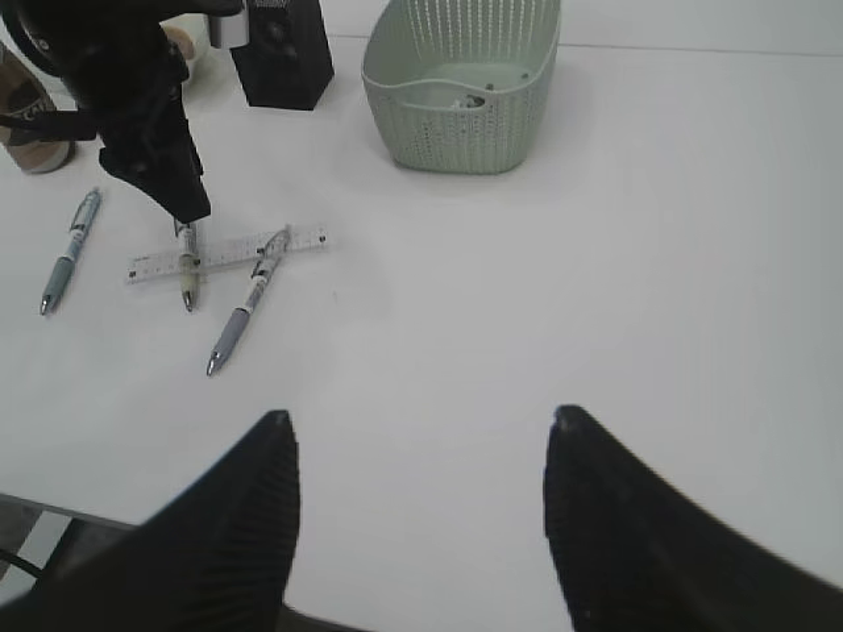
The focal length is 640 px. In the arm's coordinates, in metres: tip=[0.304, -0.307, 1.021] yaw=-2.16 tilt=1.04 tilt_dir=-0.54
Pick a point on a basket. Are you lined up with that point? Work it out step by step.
Basket: at (461, 92)
Spot straight below the gripper: (456, 629)
Offset right in the image ≈ 0.025 m
Offset up in the image ≈ 0.379 m
Image right, in the arm's axes = (cos(yaw), sin(yaw)) = (cos(-2.16), sin(-2.16)) = (-0.556, -0.831)
Image up, in the arm's axes = (-sin(yaw), cos(yaw)) = (0.831, -0.556)
Move = offset right · image right + offset up · image up = 0.025 · (-0.556, -0.831) + 0.379 · (0.831, -0.556) = (0.301, -0.231) m
Goal = tip + move = (0.304, -0.307) + (0.301, -0.231) = (0.605, -0.538) m
Distance to move = √(0.301² + (-0.231)²) = 0.379 m
Lined up (within 0.02 m)? 0.379 ≥ 0.02, so no
